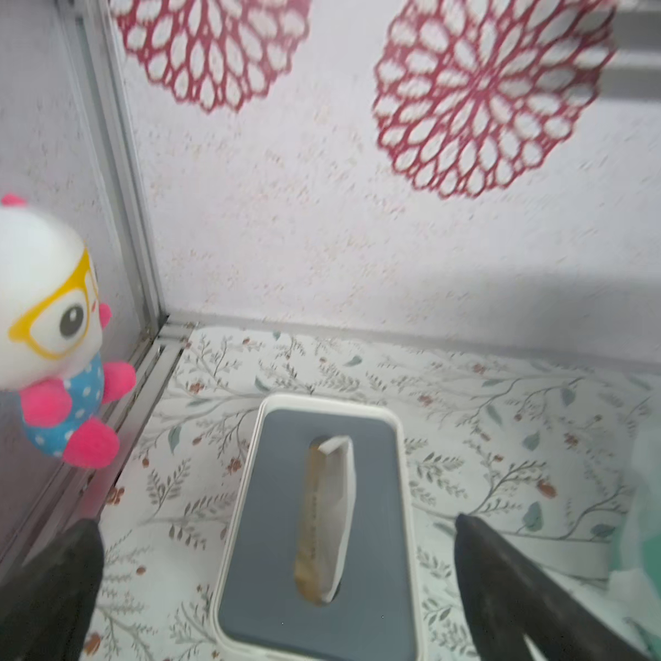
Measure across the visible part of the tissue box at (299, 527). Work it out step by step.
True size ≈ 12.2 cm
Edge pixels: (229, 527), (412, 527)
Apparent size = 412 − 229 = 183 px
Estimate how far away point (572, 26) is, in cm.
31.2
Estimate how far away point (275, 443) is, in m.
0.298
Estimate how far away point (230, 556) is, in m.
0.234
